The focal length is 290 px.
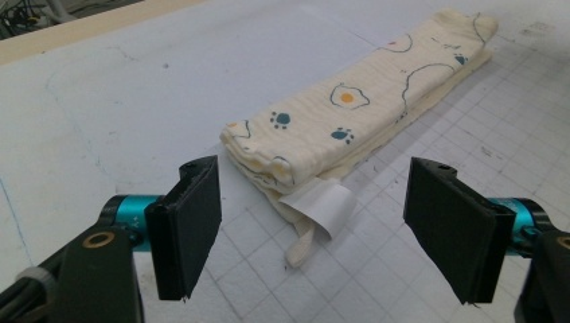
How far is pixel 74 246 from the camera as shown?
6.1 centimetres

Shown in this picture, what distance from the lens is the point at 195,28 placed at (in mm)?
322

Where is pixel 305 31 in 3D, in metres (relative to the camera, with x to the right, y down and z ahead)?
(0.025, -0.148, 0.332)

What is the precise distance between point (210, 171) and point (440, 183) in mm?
69

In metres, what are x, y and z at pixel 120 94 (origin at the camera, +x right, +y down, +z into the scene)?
(-0.140, -0.056, 0.248)

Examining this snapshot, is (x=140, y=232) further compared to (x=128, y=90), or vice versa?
(x=128, y=90)

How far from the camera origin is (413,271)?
0.16m

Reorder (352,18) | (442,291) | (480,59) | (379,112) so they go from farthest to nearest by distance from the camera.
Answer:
(352,18) → (480,59) → (379,112) → (442,291)

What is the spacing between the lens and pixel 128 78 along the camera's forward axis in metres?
0.26

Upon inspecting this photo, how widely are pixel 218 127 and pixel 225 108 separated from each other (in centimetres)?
2.2

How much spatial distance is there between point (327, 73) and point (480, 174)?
0.15 meters

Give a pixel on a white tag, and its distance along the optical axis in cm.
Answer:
[323,205], 17.0 cm

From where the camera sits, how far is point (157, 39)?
1.002 feet

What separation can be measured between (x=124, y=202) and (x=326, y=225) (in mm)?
113

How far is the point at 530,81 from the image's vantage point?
0.29 metres

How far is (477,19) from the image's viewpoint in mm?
291

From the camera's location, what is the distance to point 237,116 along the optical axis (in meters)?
0.24

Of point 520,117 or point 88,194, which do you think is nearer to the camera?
point 88,194
